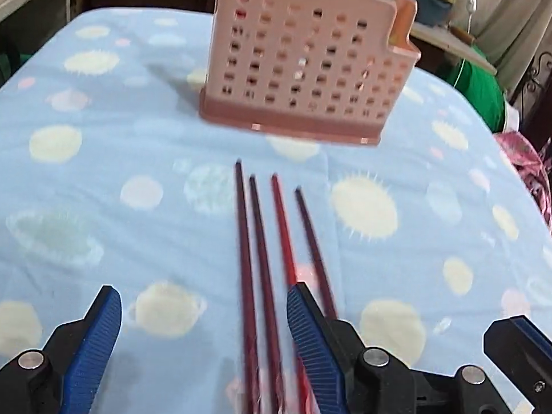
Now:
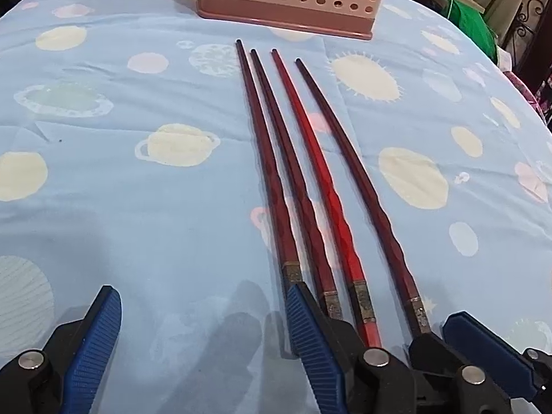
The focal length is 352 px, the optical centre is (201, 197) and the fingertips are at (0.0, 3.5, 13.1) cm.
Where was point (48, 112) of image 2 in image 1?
[40, 251]
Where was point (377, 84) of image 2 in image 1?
[375, 216]
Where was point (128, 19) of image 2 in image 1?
[125, 121]
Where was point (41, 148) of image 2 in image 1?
[33, 298]
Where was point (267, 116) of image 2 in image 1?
[255, 272]
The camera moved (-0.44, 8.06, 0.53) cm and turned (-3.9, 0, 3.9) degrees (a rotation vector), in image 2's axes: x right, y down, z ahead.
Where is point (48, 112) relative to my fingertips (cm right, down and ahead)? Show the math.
Match in image 1: (40, 251)
Lens distortion: too large to triangulate
Estimated depth ≈ 20.0 cm
Right of the camera ≈ -9.5 cm
Down from the camera ≈ -5.3 cm
From the fingertips = (right, down, depth) − fingertips = (-9.5, -5.3, 20.0) − (0.0, 3.5, 13.1) = (-9.5, -8.8, 6.9) cm
Between the fingers? no
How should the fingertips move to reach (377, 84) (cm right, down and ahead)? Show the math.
Match in image 1: (375, 216)
Lens distortion: too large to triangulate
Estimated depth ≈ 25.7 cm
Right of the camera ≈ 14.6 cm
Down from the camera ≈ -9.5 cm
From the fingertips = (right, down, depth) − fingertips = (14.6, -9.5, 25.7) − (0.0, 3.5, 13.1) = (14.6, -13.0, 12.6) cm
Between the fingers? no
